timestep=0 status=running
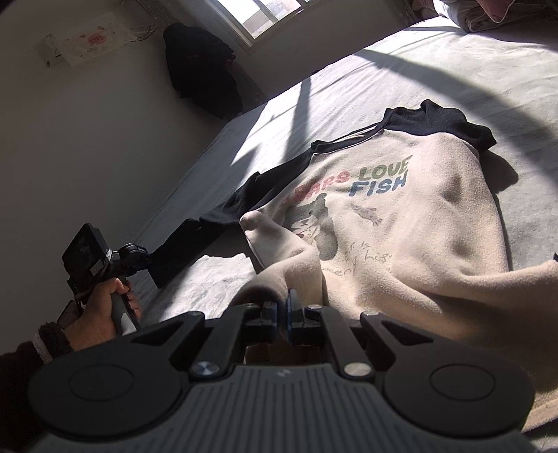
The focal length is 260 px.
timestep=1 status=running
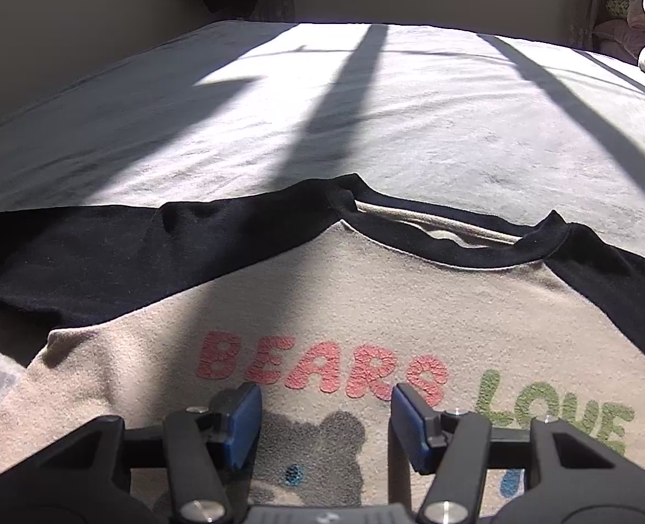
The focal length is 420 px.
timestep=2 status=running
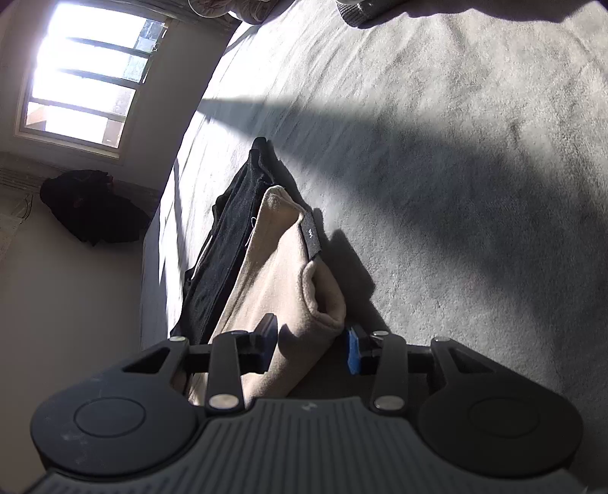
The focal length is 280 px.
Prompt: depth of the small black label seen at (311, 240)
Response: 17.2 centimeters

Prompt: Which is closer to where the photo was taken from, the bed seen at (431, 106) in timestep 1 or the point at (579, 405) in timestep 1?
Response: the point at (579, 405) in timestep 1

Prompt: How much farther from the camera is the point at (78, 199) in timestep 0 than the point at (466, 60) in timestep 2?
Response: 116.4 centimeters

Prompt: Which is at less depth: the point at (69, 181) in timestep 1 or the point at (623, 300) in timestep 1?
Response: the point at (623, 300) in timestep 1

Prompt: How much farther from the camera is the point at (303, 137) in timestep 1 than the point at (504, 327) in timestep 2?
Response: 30.9 centimeters

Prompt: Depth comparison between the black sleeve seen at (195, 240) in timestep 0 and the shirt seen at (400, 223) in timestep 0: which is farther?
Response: the black sleeve

